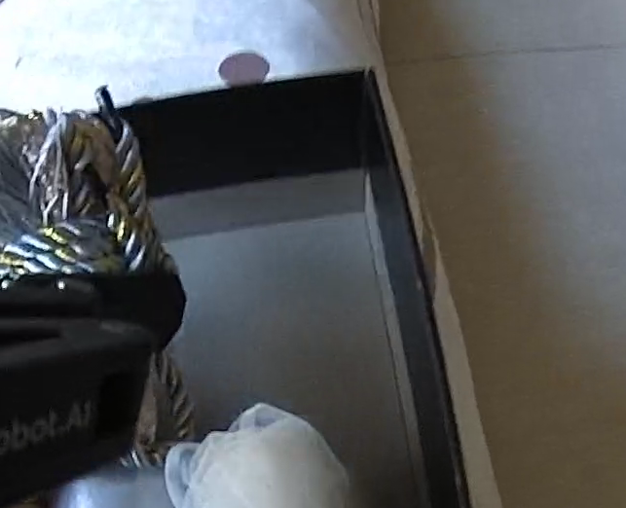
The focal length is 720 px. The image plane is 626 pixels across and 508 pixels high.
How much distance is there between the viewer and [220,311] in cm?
22.7

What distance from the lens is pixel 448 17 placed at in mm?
531

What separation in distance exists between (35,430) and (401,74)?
456mm

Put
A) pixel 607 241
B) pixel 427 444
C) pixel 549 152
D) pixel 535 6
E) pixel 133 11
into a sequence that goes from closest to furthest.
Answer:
pixel 427 444, pixel 133 11, pixel 607 241, pixel 549 152, pixel 535 6

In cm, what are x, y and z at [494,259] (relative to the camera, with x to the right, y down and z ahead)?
(10.8, 0.1, 42.6)

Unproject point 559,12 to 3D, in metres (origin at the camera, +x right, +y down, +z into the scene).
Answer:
(0.190, -0.198, 0.529)

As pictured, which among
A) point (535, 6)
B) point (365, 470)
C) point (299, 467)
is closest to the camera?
point (299, 467)

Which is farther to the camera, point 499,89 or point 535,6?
point 535,6

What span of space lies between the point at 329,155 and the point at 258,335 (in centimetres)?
5.9

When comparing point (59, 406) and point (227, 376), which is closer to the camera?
point (59, 406)

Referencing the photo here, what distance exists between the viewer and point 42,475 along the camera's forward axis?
0.281ft

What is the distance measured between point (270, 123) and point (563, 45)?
387 millimetres

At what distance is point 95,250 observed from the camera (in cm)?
15.6

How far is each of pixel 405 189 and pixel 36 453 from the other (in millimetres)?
108

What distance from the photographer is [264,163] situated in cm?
21.6

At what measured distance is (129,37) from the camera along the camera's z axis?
29.7 centimetres

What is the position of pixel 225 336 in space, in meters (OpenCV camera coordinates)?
(-0.027, 0.025, 0.223)

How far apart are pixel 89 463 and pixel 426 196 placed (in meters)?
0.377

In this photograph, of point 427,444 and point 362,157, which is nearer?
point 427,444

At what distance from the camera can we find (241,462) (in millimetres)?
125

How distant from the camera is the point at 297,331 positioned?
0.730ft

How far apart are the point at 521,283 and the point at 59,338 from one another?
14.16 inches

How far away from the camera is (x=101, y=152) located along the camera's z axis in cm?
15.8
